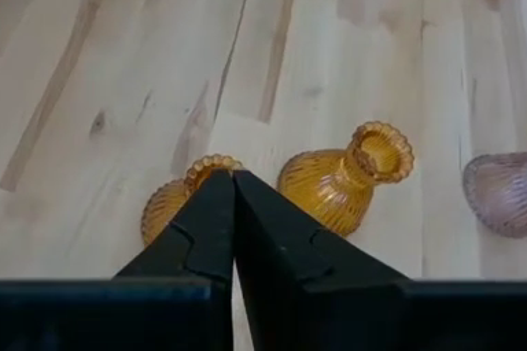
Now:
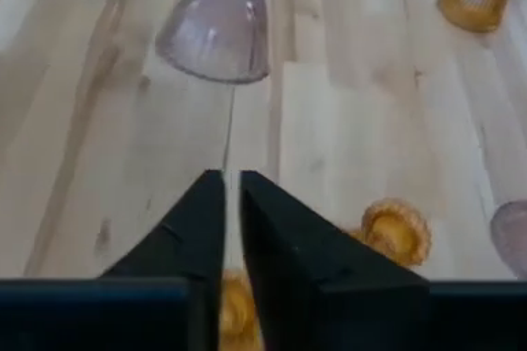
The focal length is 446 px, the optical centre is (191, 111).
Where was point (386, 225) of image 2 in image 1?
[373, 146]
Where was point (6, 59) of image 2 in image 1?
out of view
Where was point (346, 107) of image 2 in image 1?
[350, 43]
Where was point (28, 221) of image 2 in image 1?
[26, 98]
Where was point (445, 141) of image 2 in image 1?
[437, 91]
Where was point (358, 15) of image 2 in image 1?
out of view
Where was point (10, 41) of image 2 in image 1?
out of view
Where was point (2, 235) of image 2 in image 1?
out of view
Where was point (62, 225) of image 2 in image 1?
[60, 107]
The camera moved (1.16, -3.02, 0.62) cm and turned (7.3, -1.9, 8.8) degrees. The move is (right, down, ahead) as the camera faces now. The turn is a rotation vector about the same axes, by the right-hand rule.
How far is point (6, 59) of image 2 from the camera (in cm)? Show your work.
In image 1: out of view, so can't triangulate
Estimated depth ≈ 41.8 cm
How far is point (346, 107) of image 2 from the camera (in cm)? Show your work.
In image 1: (350, 43)
Lens distortion: small
With the camera's turn undone = (350, 43) rotated by (-7.3, 1.9, -8.8) degrees = (356, 75)
Parallax in y = 75 - 107 = -32 px
Pixels from centre = 75 - 111 = -36 px
Depth = (focal length · move down - pixels from centre · move ahead) / parallax = (446 · (-3.02) - (-36) · 0.62) / (-32) = (-1346.92 - (-22.32)) / (-32) = -1324.6 / (-32) = 41.4 cm
